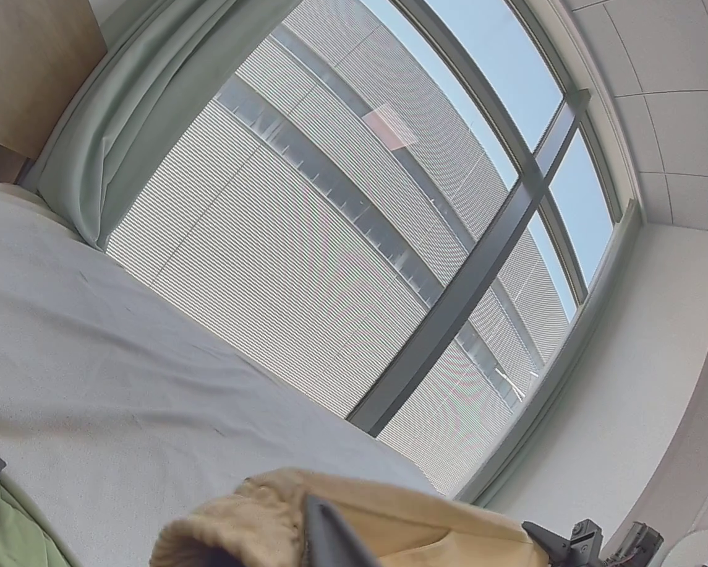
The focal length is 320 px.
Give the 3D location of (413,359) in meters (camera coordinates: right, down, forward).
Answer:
(0.279, 0.340, 1.462)

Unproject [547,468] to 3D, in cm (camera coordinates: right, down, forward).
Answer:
(123.3, 104.4, 164.9)

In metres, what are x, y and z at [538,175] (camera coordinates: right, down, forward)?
(1.038, -0.612, 1.707)

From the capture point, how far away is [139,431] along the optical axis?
250mm

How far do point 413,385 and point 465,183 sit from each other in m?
0.991

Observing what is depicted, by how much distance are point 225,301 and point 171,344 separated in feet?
1.652

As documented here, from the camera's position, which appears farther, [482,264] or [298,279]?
[482,264]

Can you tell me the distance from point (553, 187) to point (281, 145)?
5.282 ft

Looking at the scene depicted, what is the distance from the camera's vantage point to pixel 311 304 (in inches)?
48.64

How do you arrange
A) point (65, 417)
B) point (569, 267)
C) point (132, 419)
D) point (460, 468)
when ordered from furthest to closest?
point (569, 267), point (460, 468), point (132, 419), point (65, 417)

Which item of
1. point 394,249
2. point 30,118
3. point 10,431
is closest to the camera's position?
point 10,431

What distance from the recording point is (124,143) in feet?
2.323

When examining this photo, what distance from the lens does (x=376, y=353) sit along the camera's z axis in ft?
4.776

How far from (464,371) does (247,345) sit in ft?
3.599

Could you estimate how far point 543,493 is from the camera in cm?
156.2

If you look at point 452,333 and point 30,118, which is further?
point 452,333

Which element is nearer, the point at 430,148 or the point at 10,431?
the point at 10,431

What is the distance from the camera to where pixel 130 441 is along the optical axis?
0.229m

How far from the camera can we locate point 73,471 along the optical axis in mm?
148

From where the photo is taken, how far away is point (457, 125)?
1490 millimetres

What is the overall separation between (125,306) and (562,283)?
2.350m

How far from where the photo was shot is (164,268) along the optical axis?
0.919 meters

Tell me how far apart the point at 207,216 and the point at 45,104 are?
586 mm
